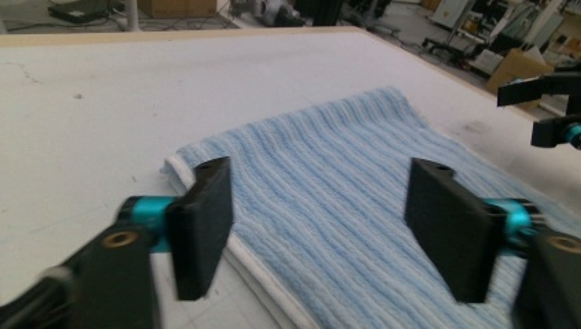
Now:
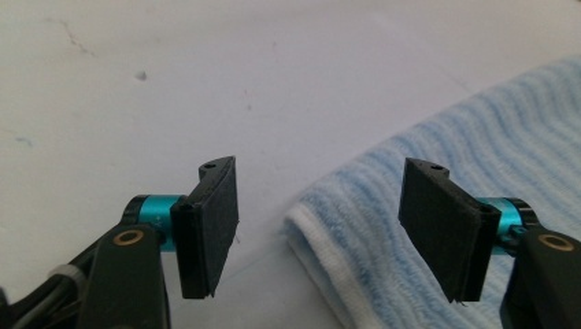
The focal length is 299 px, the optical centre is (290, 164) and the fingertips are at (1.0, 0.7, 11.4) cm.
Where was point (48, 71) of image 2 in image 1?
[6, 92]
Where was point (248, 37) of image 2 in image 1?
[161, 76]
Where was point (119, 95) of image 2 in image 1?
[60, 107]
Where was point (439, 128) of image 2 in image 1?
[276, 119]
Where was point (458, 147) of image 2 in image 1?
[289, 130]
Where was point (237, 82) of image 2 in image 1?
[149, 101]
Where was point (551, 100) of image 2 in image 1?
[365, 110]
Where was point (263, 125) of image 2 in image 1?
[164, 125]
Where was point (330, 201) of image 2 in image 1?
[192, 151]
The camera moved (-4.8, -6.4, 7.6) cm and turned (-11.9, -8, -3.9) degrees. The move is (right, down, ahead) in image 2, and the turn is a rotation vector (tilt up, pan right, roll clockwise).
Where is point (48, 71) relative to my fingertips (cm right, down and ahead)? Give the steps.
In image 1: (6, 92)
Lens distortion: small
With the camera's turn undone = (6, 92) rotated by (11.9, 8, 3.9) degrees = (66, 17)
Parallax in y = 17 - 71 = -54 px
Pixels from centre = 17 - 164 = -147 px
Depth = (focal length * move down - pixels from centre * move ahead) / parallax = (299 * (-6.4) - (-147) * 7.6) / (-54) = (-1913.6 - (-1117.2)) / (-54) = -796.4 / (-54) = 14.7 cm
Right of the camera ~ -12.1 cm
Down from the camera ~ -4.6 cm
From the fingertips = (right, down, depth) - fingertips = (-12.1, -4.6, 14.7) - (1.0, 0.7, 11.4) = (-13.1, -5.3, 3.3) cm
Between the fingers? no
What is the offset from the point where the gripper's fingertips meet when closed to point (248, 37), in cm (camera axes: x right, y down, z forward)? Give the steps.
In image 1: (161, 76)
Lens distortion: small
With the camera's turn undone = (161, 76) rotated by (11.9, 8, 3.9) degrees = (208, 2)
Parallax in x = 208 - 248 = -40 px
Pixels from centre = 208 - 290 = -82 px
Depth = (focal length * move right - pixels from centre * move ahead) / parallax = (299 * (-4.8) - (-82) * 7.6) / (-40) = (-1435.2 - (-623.2)) / (-40) = -812 / (-40) = 20.3 cm
Right of the camera = (x - centre x) * depth / focal length = (248 - 290) * 20.3 / 299 = -2.9 cm
Down from the camera = (y - centre y) * depth / focal length = (37 - 164) * 20.3 / 299 = -8.6 cm
From the fingertips = (right, down, depth) - fingertips = (-2.9, -8.6, 20.3) - (1.0, 0.7, 11.4) = (-3.9, -9.3, 8.9) cm
Between the fingers? no
